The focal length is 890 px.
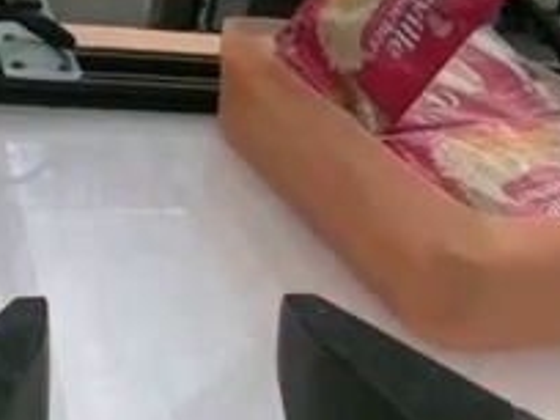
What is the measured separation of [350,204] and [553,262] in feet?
0.286

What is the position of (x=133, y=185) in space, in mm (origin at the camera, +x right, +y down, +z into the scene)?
(-77, -13, 461)

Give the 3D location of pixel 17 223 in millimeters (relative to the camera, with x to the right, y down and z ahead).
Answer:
(-122, 7, 399)

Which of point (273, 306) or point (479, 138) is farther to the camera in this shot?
point (479, 138)

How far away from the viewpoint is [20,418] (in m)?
0.078

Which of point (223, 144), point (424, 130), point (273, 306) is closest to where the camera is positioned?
point (273, 306)

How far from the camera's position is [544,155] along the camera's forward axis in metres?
0.447

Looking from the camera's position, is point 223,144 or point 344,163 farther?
point 223,144

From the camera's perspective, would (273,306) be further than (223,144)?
No

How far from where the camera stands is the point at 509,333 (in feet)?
1.314

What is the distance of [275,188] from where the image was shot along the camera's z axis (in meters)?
0.490

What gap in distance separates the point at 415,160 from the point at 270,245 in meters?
0.078

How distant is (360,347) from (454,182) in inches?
12.79

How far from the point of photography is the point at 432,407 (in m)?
0.079

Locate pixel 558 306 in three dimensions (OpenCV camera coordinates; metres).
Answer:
(0.111, 0.039, 0.403)

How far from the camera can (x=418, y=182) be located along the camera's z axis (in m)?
0.376

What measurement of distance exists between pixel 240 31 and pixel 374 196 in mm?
158

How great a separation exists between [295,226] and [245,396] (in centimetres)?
14.2

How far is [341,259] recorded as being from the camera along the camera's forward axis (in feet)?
1.443

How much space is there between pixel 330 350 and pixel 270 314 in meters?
0.296

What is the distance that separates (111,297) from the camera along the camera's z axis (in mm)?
366

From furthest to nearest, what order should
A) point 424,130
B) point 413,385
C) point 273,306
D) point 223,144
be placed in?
point 223,144
point 424,130
point 273,306
point 413,385

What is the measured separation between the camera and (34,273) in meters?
0.367
